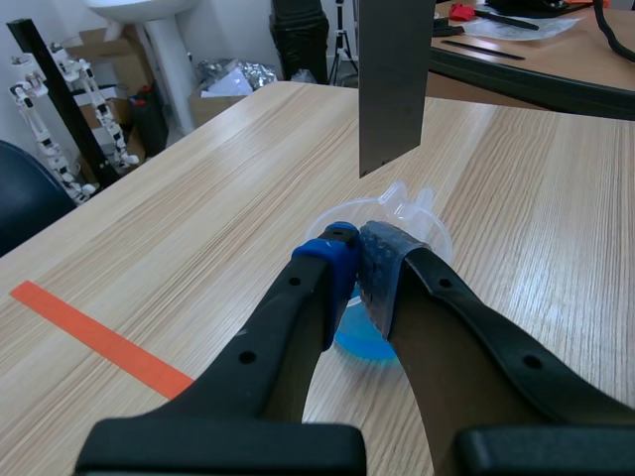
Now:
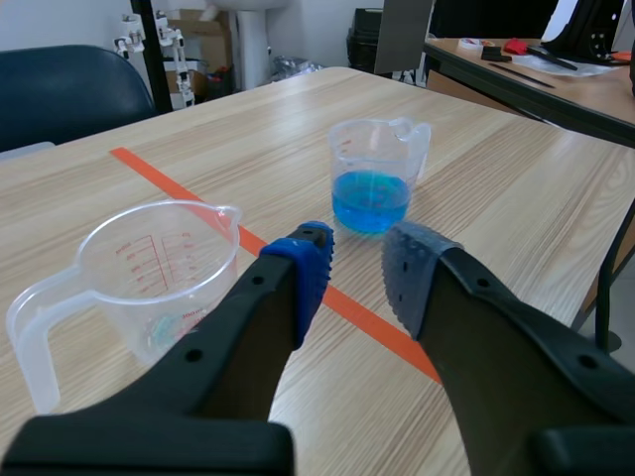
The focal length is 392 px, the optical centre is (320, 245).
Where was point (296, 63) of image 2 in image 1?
[222, 65]
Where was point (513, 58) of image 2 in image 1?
[464, 27]
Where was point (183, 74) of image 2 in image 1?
[101, 107]
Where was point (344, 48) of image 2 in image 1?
[269, 37]
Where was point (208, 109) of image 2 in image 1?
[132, 186]
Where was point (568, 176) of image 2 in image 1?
[590, 183]
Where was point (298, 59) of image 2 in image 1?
[223, 60]
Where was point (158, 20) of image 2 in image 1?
[55, 54]
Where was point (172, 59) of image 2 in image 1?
[83, 90]
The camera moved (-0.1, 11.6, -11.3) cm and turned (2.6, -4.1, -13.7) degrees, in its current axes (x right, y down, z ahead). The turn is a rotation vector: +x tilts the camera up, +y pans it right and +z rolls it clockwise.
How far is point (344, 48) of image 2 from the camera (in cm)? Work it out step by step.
In image 1: (269, 37)
Lens distortion: small
With the camera's turn undone = (269, 37) rotated by (-2.6, 4.1, 13.7) degrees = (345, 57)
Parallax in y = 57 - 48 = 9 px, too small to triangulate
Depth ≈ 255.1 cm
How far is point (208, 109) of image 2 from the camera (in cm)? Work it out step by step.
In image 1: (132, 186)
Lens distortion: small
With the camera's turn undone = (132, 186) rotated by (-2.6, 4.1, 13.7) degrees = (183, 167)
Parallax in y = 167 - 109 = 58 px
Pixels from centre = 167 - 245 = -78 px
Depth = (focal length · move down - pixels from centre · move ahead) / parallax = (392 · 11.6 - (-78) · (-11.3)) / 58 = (4547.2 - 881.4) / 58 = 3665.8 / 58 = 63.2 cm
